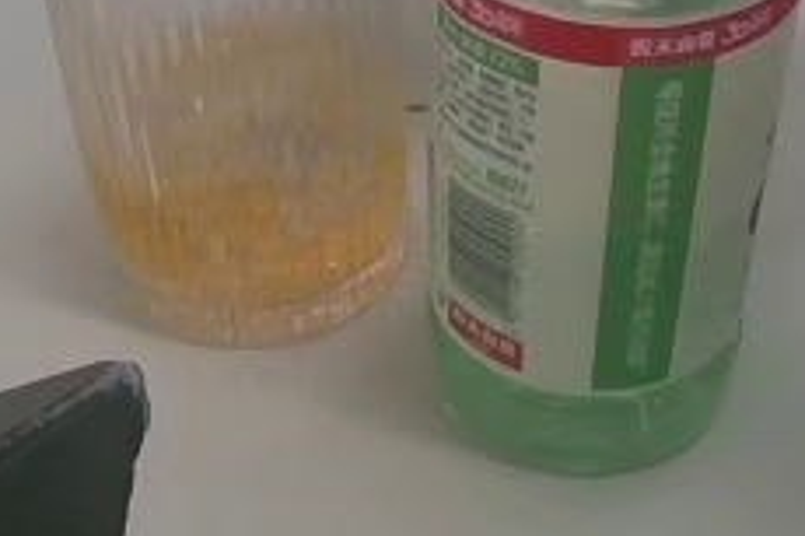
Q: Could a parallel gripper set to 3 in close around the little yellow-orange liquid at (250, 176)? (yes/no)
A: Yes.
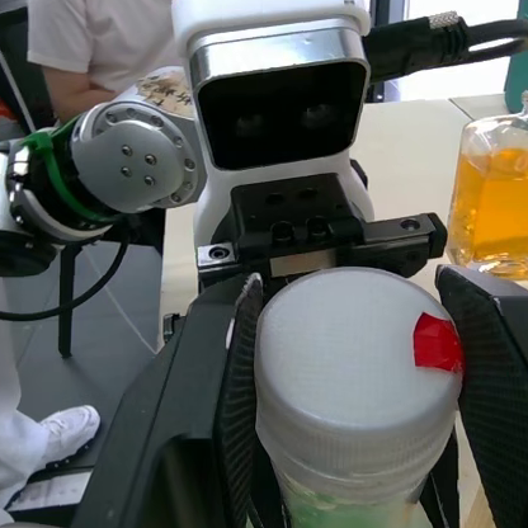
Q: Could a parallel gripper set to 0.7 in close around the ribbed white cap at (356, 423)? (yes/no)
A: No.
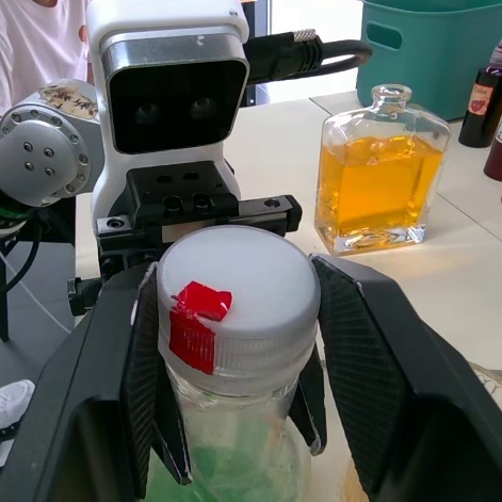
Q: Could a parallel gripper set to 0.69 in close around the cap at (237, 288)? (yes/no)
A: No.
